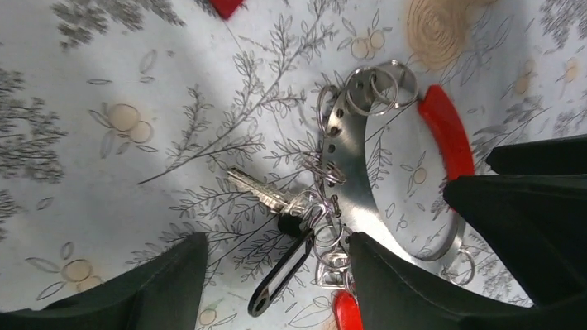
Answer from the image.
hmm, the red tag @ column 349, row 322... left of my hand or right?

right

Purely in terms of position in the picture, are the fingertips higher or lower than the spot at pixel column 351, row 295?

higher

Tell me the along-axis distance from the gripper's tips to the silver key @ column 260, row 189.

0.020 meters

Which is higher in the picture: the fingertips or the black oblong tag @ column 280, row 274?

the fingertips

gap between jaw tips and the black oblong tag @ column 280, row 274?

0.020 meters

